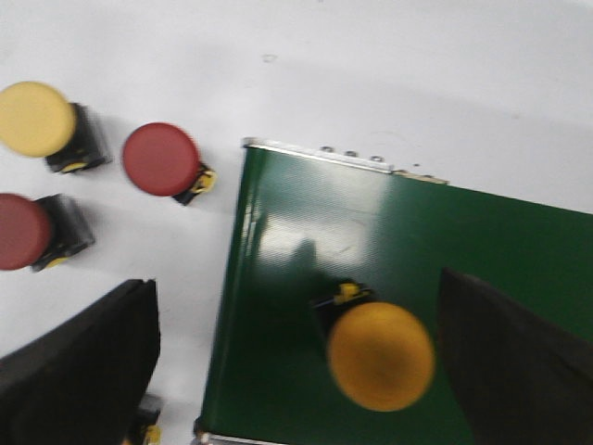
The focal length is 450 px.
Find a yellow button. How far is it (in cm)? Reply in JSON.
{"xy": [38, 118], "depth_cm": 22.3}
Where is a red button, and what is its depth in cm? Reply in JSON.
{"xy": [161, 158], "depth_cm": 22.9}
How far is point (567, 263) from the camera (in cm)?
25.7
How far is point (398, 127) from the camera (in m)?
0.321
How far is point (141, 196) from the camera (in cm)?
29.9
